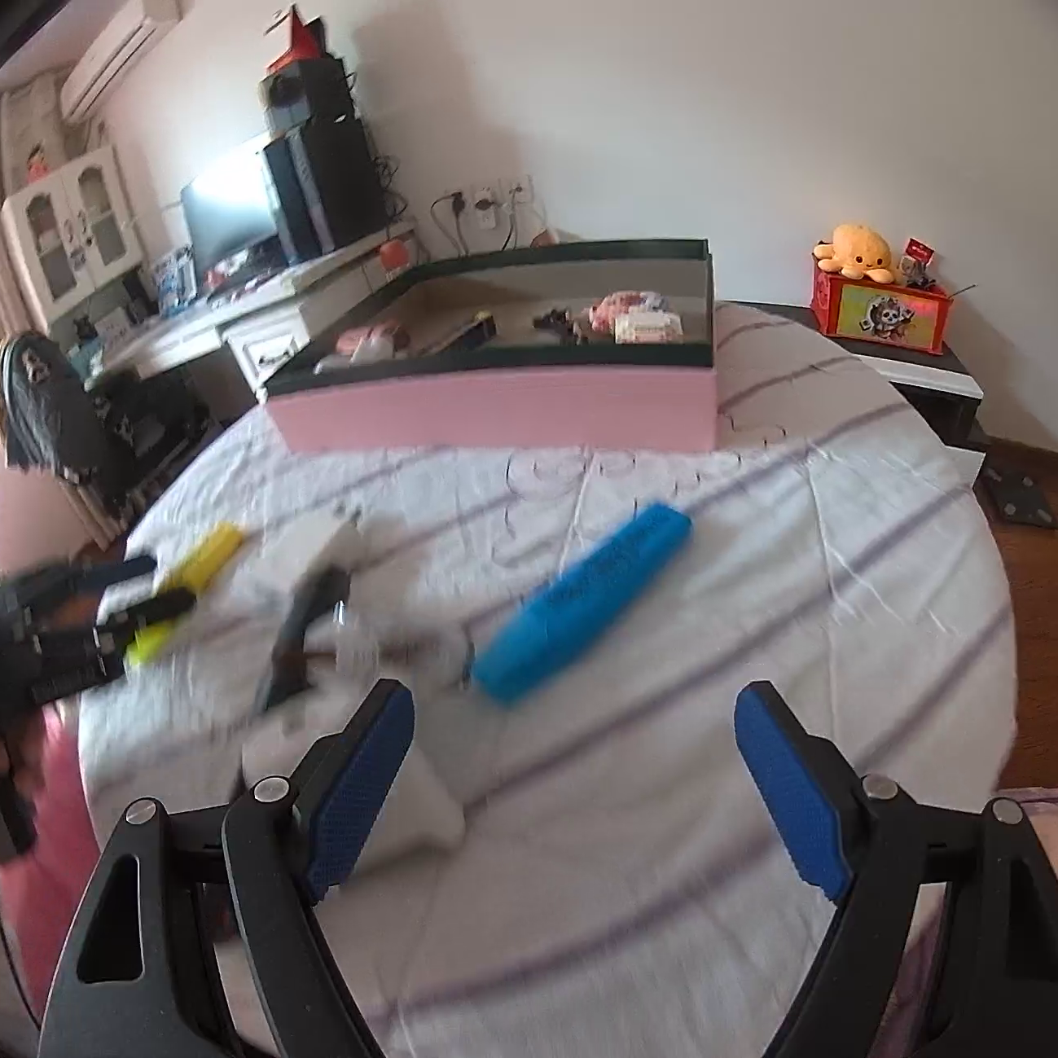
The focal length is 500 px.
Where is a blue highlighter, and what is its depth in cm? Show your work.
Position in the image: (584, 603)
Edge pixels: (557, 576), (609, 629)
Size in pixels = √((609 − 557)² + (629 − 576)²) = 74 px
Real size ≈ 2.7 cm
Distance = focal length × real size / size in pixels = 500 × 2.7 / 74 = 18.2 cm
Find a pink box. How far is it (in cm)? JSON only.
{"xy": [499, 408], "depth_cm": 25.0}
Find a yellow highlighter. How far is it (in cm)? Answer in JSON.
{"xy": [190, 583], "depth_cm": 22.0}
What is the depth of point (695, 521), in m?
0.209
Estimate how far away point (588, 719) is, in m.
0.156
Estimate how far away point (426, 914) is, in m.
0.115
